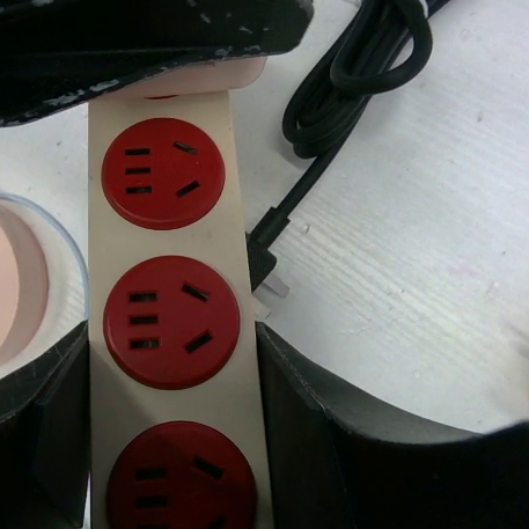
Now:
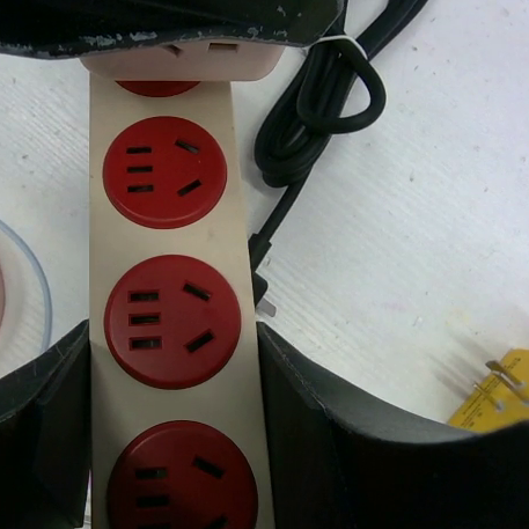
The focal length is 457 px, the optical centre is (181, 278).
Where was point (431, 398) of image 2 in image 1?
[513, 377]
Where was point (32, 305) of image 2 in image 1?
[74, 286]
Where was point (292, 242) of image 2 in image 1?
[334, 205]
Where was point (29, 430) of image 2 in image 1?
on the gripper
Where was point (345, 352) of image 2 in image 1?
[401, 325]
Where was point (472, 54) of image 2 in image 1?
out of view
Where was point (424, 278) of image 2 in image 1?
[500, 235]
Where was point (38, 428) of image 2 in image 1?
on the gripper
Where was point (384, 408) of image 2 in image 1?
on the gripper
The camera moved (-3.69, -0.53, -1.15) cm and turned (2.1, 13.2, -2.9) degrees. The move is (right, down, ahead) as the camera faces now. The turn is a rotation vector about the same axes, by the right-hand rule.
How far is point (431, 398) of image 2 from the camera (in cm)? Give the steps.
Match in image 1: (513, 377)
Lens distortion: small
With the camera's turn undone = (513, 377) rotated by (-2.1, -13.2, 2.9) degrees = (370, 394)
Parallax in x = 370 - 431 = -61 px
Pixels from centre = 370 - 181 = 189 px
Depth = (focal length * move right - pixels from centre * move ahead) / parallax = (457 * (-3.69) - 189 * (-1.15)) / (-61) = (-1686.33 - (-217.35)) / (-61) = -1468.98 / (-61) = 24.1 cm
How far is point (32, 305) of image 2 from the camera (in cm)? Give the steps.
Match in image 1: (74, 286)
Lens distortion: small
With the camera's turn undone = (74, 286) rotated by (-2.1, -13.2, 2.9) degrees = (-47, 296)
Parallax in x = -47 - 32 = -79 px
Pixels from centre = -47 - 181 = -228 px
Depth = (focal length * move right - pixels from centre * move ahead) / parallax = (457 * (-3.69) - (-228) * (-1.15)) / (-79) = (-1686.33 - 262.2) / (-79) = -1948.53 / (-79) = 24.7 cm
